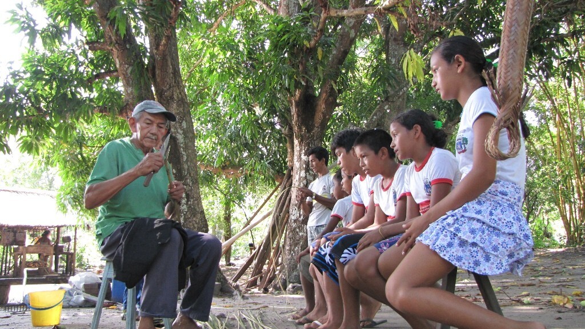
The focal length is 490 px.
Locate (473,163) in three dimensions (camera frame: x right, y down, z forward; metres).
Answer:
(0.71, -0.01, 1.92)

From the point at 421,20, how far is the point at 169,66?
3.06 meters

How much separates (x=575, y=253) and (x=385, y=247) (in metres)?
8.81

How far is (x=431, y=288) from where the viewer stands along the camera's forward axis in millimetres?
1896

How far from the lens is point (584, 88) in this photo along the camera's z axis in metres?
9.73

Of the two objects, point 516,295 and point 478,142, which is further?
point 516,295

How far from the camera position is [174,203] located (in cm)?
318

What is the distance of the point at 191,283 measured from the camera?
2908mm

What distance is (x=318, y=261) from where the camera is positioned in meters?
3.16

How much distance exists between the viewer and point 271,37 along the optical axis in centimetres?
570

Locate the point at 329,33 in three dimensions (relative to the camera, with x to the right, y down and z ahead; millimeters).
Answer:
(501, -1746, 6609)

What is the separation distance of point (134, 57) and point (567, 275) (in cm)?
606

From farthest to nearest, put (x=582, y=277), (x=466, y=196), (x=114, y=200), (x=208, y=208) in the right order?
(x=208, y=208) > (x=582, y=277) > (x=114, y=200) > (x=466, y=196)

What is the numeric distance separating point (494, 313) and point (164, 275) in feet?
5.21

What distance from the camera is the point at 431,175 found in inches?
100

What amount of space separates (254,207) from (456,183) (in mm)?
13537

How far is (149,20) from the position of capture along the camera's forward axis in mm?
5234

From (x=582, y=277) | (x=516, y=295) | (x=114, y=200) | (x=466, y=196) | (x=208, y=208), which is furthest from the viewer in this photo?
(x=208, y=208)

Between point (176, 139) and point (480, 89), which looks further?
point (176, 139)

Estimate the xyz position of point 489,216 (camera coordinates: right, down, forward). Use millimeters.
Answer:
(767, 201, 1925)

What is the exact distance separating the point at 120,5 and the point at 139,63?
37.1 inches

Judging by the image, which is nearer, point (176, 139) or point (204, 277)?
point (204, 277)

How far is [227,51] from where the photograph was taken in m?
6.38
